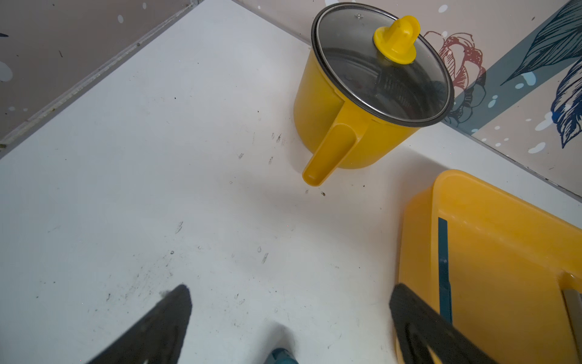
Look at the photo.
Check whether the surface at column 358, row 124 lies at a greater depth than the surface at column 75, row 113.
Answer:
No
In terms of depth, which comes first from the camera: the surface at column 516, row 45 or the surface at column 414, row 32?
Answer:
The surface at column 414, row 32
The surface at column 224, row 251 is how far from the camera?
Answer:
0.223 m
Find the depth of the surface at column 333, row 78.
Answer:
0.189 m
